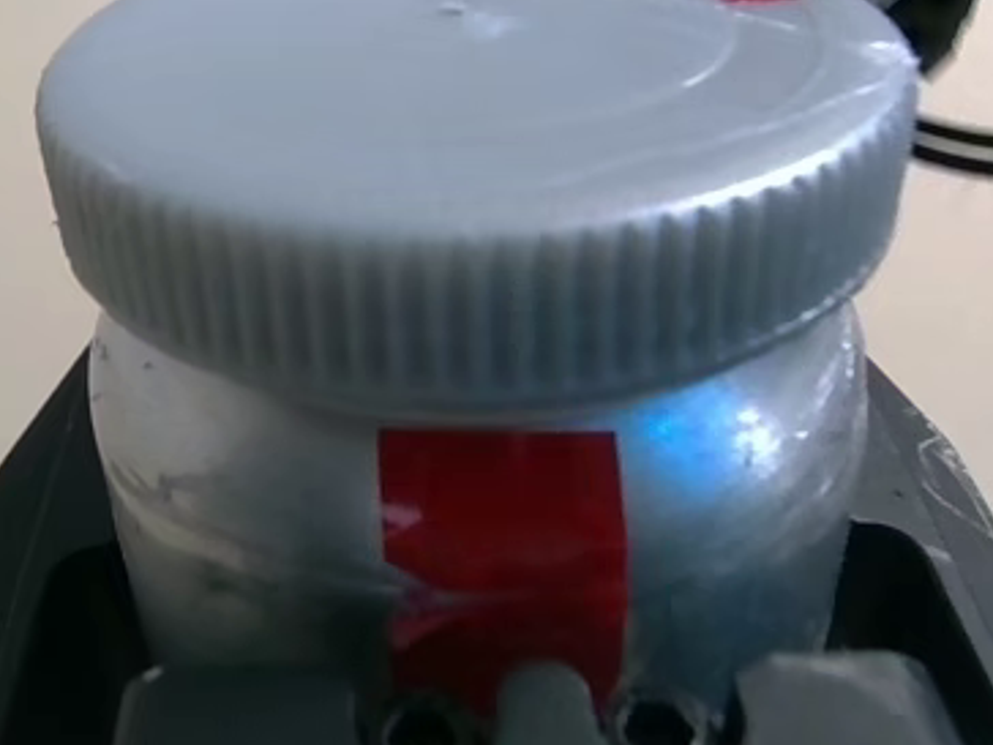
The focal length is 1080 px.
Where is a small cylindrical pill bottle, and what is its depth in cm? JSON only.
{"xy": [478, 508], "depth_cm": 6.5}
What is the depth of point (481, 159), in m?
0.062
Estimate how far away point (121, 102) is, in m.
0.070
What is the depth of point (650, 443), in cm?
6.6
